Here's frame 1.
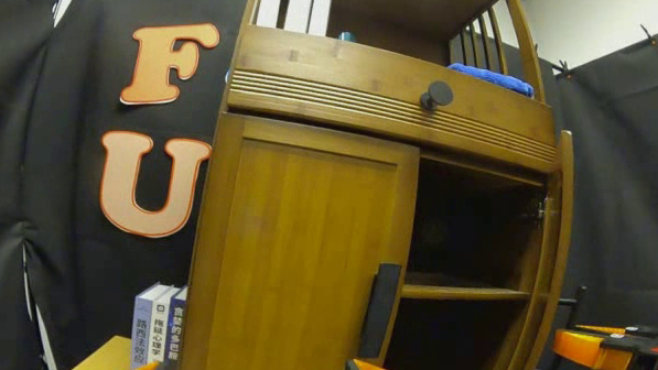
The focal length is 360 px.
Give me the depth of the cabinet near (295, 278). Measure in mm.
434

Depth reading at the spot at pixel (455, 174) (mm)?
572

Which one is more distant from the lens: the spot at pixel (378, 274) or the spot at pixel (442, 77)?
spot at pixel (442, 77)

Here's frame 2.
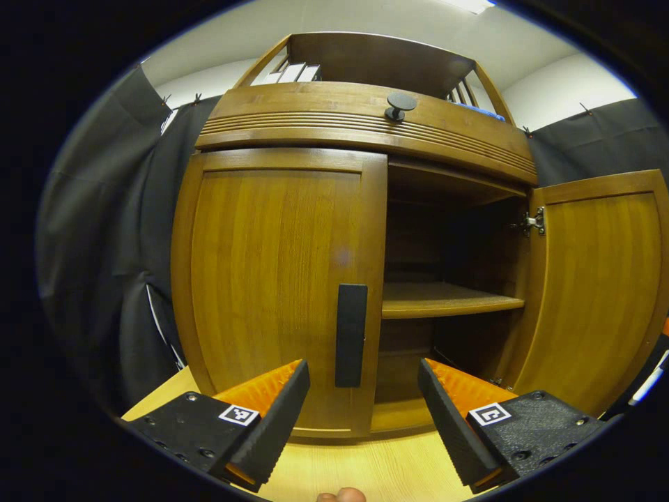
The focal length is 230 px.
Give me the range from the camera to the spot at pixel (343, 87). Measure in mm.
253

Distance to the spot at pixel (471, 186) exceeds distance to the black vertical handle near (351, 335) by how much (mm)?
76

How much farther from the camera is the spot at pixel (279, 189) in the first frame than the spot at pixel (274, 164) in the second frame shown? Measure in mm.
188

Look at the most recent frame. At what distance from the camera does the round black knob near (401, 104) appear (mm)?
214

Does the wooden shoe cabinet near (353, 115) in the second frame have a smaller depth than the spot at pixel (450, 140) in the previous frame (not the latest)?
Yep.

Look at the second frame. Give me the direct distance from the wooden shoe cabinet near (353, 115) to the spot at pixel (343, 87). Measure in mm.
76

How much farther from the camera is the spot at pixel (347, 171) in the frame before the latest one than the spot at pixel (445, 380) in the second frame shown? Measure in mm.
363

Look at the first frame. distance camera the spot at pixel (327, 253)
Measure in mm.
446

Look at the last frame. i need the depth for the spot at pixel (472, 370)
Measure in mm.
380

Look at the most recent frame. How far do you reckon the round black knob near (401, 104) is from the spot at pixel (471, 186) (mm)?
187

